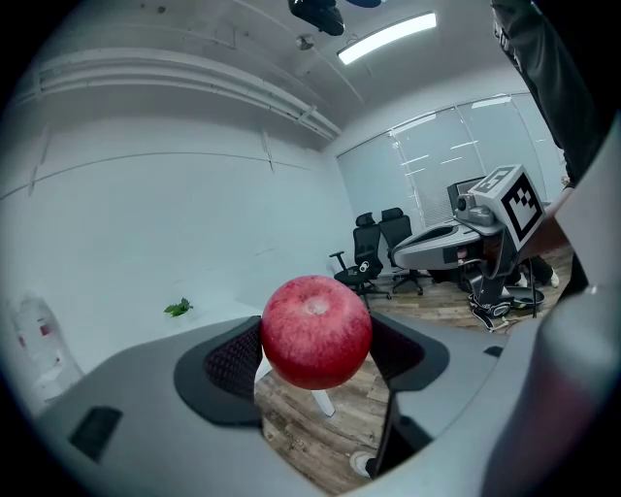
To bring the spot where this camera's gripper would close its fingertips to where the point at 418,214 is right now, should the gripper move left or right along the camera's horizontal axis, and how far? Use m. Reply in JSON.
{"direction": "right", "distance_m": 1.574}

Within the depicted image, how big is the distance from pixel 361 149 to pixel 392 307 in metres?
2.406

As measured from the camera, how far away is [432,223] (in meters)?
1.771

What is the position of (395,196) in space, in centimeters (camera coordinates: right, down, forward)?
(128.2, -81.0, 200.6)

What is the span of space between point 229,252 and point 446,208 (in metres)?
2.699

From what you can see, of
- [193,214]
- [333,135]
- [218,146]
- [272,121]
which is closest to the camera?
[193,214]

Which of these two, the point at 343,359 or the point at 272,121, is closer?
the point at 343,359

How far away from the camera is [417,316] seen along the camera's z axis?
1229 mm

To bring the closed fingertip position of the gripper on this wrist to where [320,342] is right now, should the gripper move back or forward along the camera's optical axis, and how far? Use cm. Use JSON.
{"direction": "back", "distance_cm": 4.9}

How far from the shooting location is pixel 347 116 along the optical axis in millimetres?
1985

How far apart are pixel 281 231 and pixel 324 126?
1.966 metres

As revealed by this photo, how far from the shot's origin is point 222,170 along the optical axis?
1.155 m

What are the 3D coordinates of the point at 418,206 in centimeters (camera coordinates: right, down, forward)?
(156.7, -63.1, 183.1)

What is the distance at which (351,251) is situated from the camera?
277.4cm

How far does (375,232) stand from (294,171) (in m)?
1.374

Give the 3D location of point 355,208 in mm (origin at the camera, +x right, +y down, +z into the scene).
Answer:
(764, -717, 2455)

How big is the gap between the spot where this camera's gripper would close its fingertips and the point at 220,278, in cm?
123.2

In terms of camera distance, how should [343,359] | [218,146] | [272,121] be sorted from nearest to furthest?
[343,359], [218,146], [272,121]

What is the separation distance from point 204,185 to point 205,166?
0.199 m

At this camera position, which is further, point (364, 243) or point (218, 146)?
point (364, 243)

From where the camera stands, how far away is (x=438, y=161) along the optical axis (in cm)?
147.3

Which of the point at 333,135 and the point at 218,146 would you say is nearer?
the point at 218,146

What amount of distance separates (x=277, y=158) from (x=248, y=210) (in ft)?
2.891

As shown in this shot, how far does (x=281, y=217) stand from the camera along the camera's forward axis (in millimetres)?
1628

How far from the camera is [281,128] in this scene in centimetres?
180.3

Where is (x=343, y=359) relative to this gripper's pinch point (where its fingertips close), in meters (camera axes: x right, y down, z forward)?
(0.007, -0.001, -0.050)

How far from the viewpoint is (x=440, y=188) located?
157.6 cm
